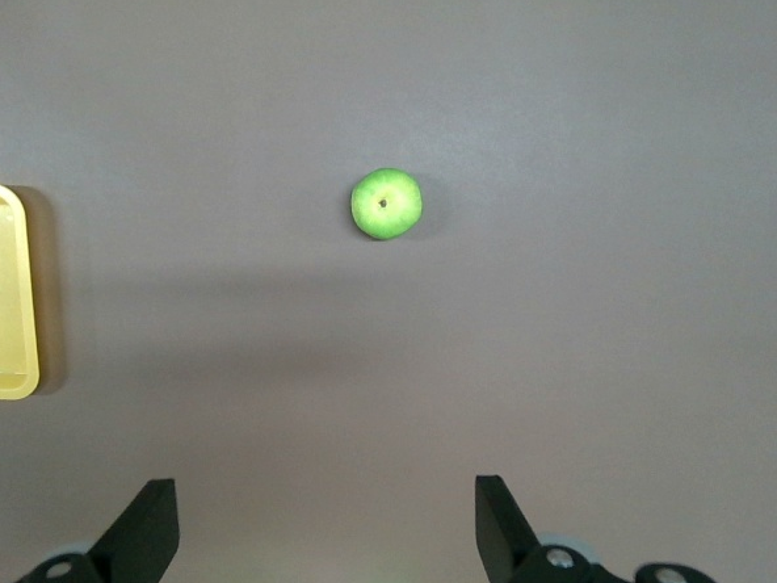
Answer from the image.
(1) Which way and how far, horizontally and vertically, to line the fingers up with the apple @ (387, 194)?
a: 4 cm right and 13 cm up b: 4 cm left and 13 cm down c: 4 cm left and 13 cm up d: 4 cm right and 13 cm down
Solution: a
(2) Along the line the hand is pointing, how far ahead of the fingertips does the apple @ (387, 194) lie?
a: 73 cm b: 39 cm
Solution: b
